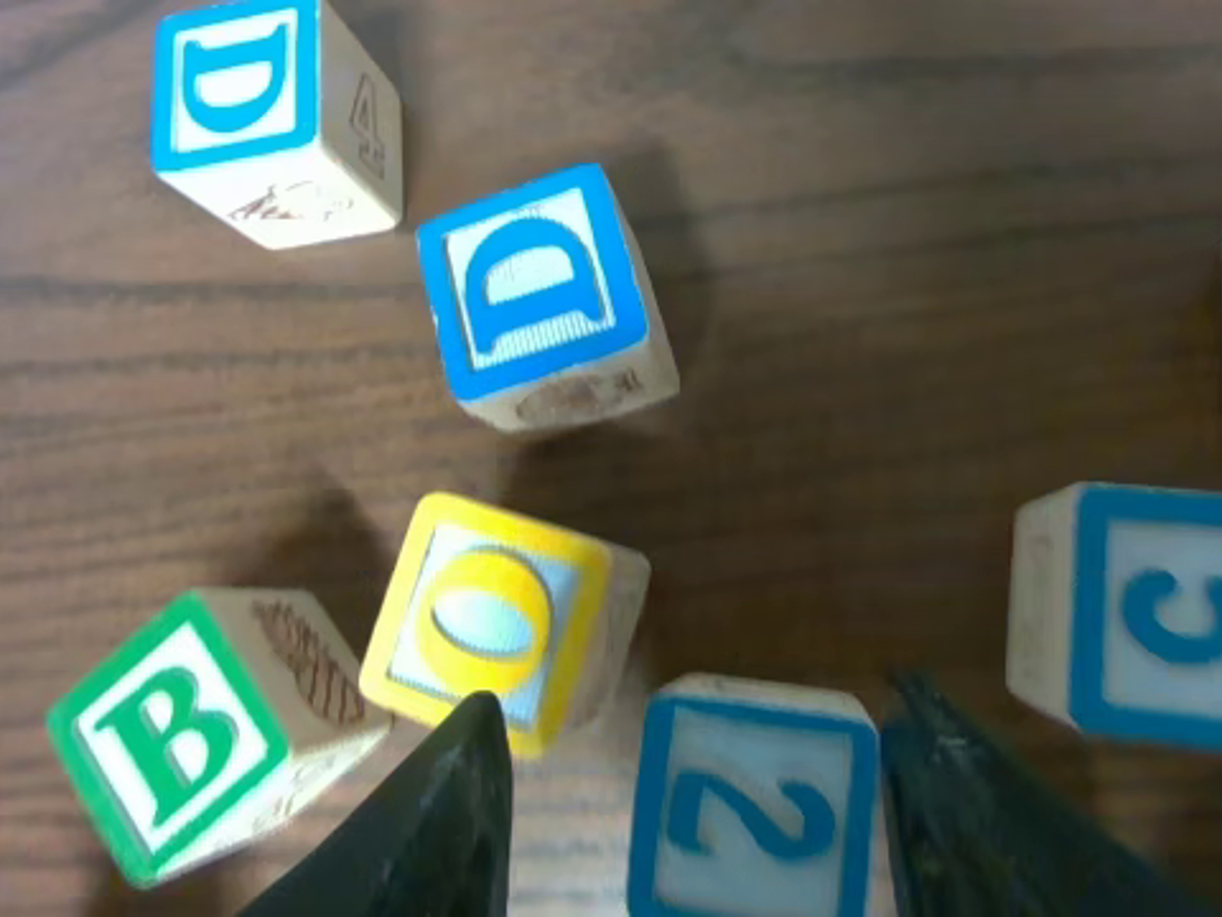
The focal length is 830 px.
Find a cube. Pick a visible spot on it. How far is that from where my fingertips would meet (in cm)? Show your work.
Where the fingertips would meet: at (670, 758), depth ~ 9.5 cm
Cube: at (1174, 599), depth ~ 9.6 cm
Forward = object depth - fingertip depth = 9.6 - 9.5 = 0.1 cm
Right of the fingertips ~ 5.9 cm
Down from the fingertips ~ -1.8 cm
Distance = sqrt(forward**2 + right**2 + down**2) = sqrt(0.1**2 + 5.9**2 + (-1.8)**2) = 6.2 cm
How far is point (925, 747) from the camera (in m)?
0.079
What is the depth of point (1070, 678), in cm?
9.7
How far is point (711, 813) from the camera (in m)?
0.099
